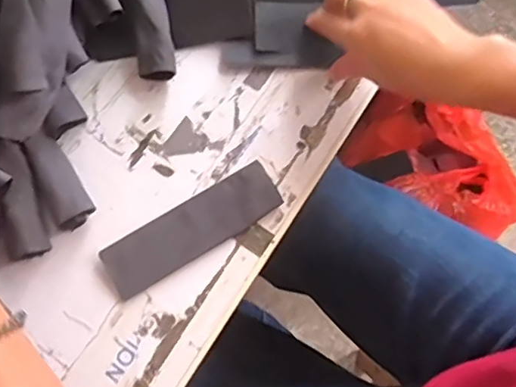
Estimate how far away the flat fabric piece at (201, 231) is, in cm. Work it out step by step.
Edges: (107, 280), (273, 183)
Physical size: about 15.8 cm
Size in pixels = sqrt((273 - 107)^2 + (280 - 183)^2) = 192 px
Focal length: about 570 px
Distance = focal length * physical size / size in pixels = 570 * 15.8 / 192 = 46.9 cm
